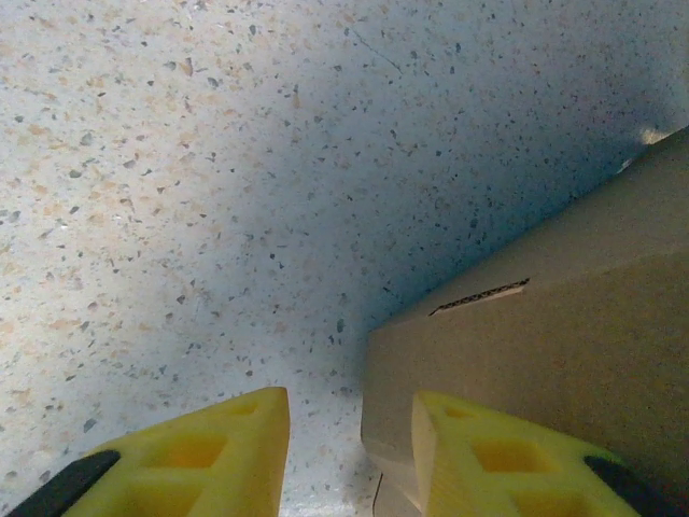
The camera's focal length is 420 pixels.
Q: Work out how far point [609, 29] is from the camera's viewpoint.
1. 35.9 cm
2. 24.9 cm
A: 2. 24.9 cm
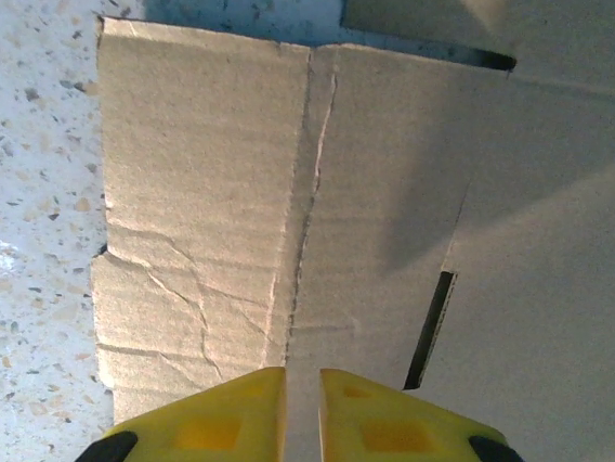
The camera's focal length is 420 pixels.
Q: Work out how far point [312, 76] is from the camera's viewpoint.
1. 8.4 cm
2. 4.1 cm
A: 1. 8.4 cm
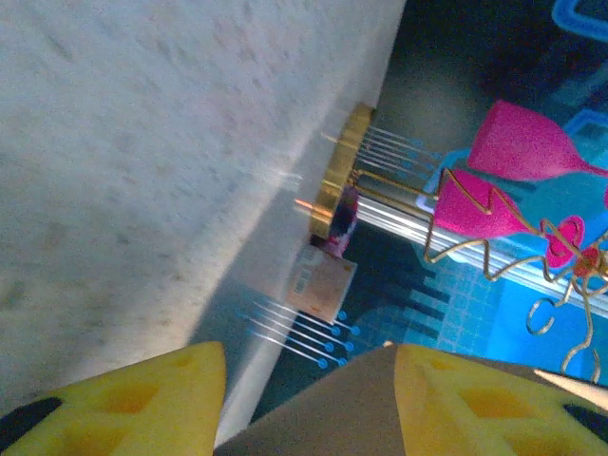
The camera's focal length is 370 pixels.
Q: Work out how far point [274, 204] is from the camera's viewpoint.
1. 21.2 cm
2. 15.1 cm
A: 1. 21.2 cm
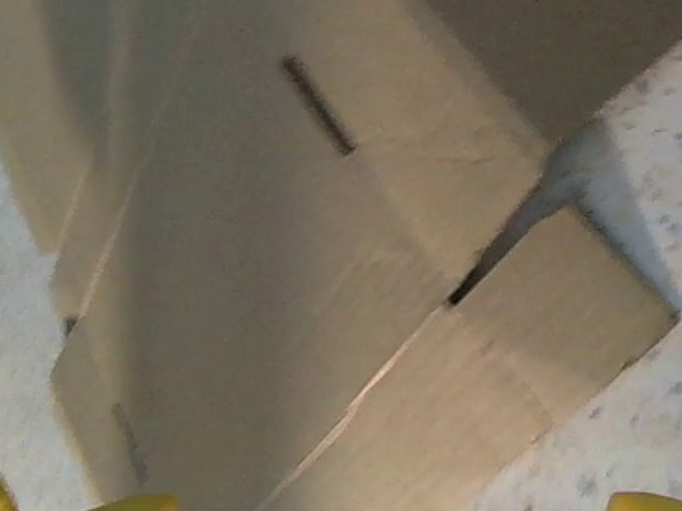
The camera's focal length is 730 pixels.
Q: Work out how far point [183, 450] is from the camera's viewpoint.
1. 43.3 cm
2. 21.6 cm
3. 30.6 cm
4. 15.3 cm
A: 3. 30.6 cm
